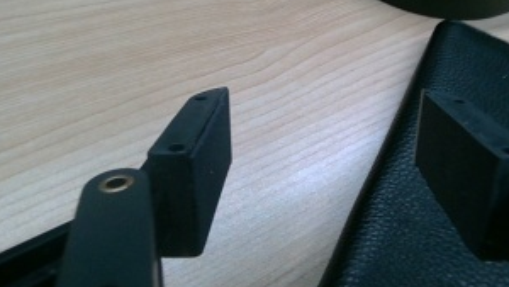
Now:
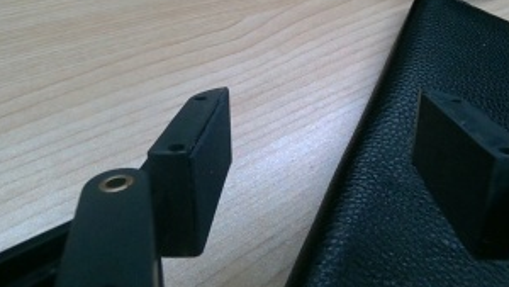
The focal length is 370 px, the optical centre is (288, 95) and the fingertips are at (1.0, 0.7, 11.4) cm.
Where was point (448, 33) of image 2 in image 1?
[468, 64]
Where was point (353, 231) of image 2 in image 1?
[369, 269]
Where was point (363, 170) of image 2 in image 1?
[380, 207]
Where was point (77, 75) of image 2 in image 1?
[110, 107]
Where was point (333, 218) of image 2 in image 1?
[349, 255]
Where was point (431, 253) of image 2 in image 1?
out of view
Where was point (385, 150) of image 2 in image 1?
[403, 186]
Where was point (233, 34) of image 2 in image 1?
[255, 66]
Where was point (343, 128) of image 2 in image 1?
[362, 160]
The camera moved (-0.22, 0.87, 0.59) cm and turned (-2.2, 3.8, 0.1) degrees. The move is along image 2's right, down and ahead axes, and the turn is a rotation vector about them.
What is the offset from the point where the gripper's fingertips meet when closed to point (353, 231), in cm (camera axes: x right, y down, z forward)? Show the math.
In image 1: (369, 269)
Lens distortion: small
Corrected for the turn = (369, 269) rotated by (2.2, -3.8, -0.1) degrees = (343, 250)
Shift in y = 250 − 231 = 19 px
Pixels from centre = 250 − 95 = 155 px
Depth = (focal length × move down − pixels from centre × move ahead) / shift = (370 × 0.87 − 155 × 0.59) / 19 = (321.9 − 91.45) / 19 = 230.45 / 19 = 12.1 cm
Right of the camera = (x − centre x) × depth / focal length = (353 − 288) × 12.1 / 370 = 2.1 cm
Down from the camera = (y − centre y) × depth / focal length = (231 − 95) × 12.1 / 370 = 4.4 cm
From the fingertips = (right, down, depth) − fingertips = (2.1, 4.4, 12.1) − (1.0, 0.7, 11.4) = (1.1, 3.7, 0.7) cm
Is that point where the fingertips would close? no
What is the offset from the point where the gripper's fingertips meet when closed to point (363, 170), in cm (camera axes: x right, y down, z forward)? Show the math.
In image 1: (380, 207)
Lens distortion: small
Corrected for the turn = (380, 207) rotated by (2.2, -3.8, -0.1) degrees = (354, 190)
Shift in y = 190 − 170 = 20 px
Pixels from centre = 190 − 95 = 95 px
Depth = (focal length × move down − pixels from centre × move ahead) / shift = (370 × 0.87 − 95 × 0.59) / 20 = (321.9 − 56.05) / 20 = 265.85 / 20 = 13.3 cm
Right of the camera = (x − centre x) × depth / focal length = (363 − 288) × 13.3 / 370 = 2.7 cm
Down from the camera = (y − centre y) × depth / focal length = (170 − 95) × 13.3 / 370 = 2.7 cm
From the fingertips = (right, down, depth) − fingertips = (2.7, 2.7, 13.3) − (1.0, 0.7, 11.4) = (1.7, 2.0, 1.9) cm
Is that point where the fingertips would close? no
